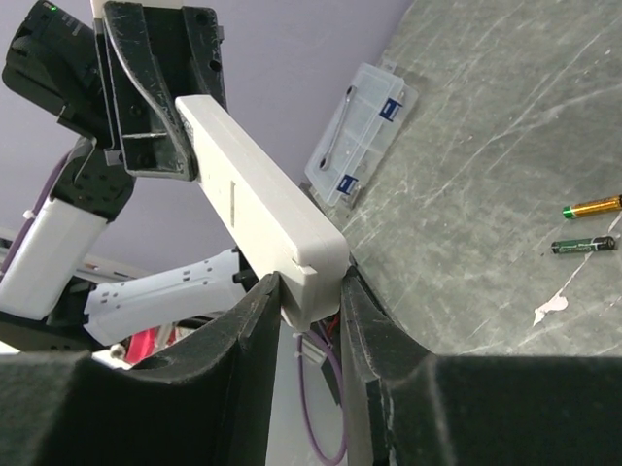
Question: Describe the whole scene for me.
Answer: Dark gripper fingers at the bottom of the frame are up against a long white box-shaped object, with black and white robot arm parts on the left. To the right is a grey tabletop with white veining, with two battery-like cylinders near its right edge. A clear plastic case with blue latches sits at the far end, next to a pale purplish-grey background.

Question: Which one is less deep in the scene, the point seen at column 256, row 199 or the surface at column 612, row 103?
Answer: The point seen at column 256, row 199

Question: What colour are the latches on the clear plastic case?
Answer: Dark blue

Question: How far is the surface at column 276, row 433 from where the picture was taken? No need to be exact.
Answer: About 612 mm

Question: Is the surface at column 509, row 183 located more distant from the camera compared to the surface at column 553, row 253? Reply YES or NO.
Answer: YES

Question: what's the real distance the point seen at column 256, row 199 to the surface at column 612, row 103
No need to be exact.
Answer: About 332 mm

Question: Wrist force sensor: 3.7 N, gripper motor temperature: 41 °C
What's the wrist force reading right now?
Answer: The wrist force sensor reads 3.7 N.

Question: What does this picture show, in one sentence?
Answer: A wrist camera view of black gripper fingers at the end of a long white box-shaped object, with a grey marbled tabletop, two small batteries and a clear plastic case nearby.

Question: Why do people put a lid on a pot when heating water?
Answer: The lid keeps heat and steam in, so the water boils faster.

